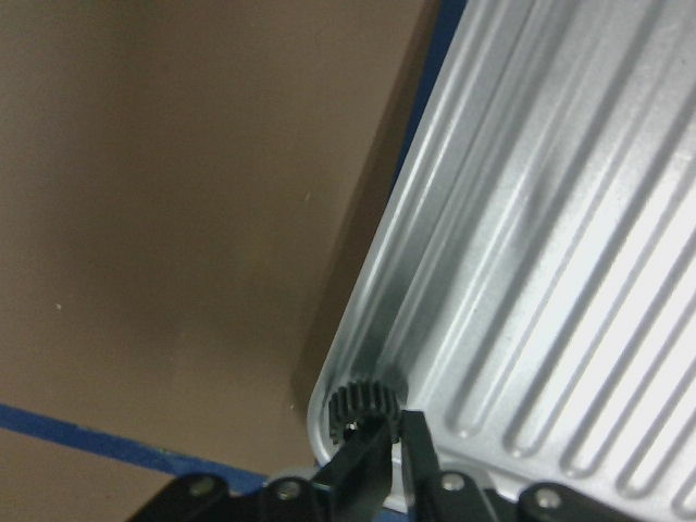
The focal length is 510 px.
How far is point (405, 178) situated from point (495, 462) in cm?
9.9

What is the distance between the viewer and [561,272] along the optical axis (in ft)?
0.49

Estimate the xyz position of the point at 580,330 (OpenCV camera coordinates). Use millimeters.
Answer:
(70, 21, 154)

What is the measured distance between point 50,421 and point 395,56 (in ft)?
0.56

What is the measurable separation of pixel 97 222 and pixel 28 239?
0.080 feet

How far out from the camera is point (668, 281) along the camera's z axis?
0.15 metres

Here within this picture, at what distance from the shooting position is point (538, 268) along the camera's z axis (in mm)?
149

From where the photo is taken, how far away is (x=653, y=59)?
5.18 inches

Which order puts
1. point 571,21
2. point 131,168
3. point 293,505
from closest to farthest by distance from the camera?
point 293,505 → point 571,21 → point 131,168

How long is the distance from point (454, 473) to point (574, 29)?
0.12 meters

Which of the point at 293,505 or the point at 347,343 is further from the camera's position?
the point at 347,343

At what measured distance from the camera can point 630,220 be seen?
0.14m

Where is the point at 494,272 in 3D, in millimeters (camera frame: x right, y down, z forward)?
(43, 3, 151)

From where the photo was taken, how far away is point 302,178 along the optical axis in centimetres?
14.8

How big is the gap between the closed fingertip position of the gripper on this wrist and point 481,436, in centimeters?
3.1

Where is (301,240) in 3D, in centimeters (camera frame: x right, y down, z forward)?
(-1.5, -0.6, 15.3)

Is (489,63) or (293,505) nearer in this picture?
(293,505)

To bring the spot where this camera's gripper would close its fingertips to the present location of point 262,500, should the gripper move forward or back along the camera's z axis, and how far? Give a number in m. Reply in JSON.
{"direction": "back", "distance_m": 0.056}

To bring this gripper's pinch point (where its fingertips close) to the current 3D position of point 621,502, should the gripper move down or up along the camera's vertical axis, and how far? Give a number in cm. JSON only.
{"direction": "down", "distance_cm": 2.4}

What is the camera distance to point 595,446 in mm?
164

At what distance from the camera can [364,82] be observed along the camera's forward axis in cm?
13.9

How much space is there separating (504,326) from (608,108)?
68 millimetres

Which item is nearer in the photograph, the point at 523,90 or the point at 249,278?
the point at 523,90

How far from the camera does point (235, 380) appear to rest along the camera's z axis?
16.9cm

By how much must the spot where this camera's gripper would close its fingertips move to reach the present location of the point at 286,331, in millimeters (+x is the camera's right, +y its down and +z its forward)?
(-32, -35, 2)

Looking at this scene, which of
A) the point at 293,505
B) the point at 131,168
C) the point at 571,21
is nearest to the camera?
the point at 293,505

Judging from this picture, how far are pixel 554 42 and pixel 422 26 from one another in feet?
0.11
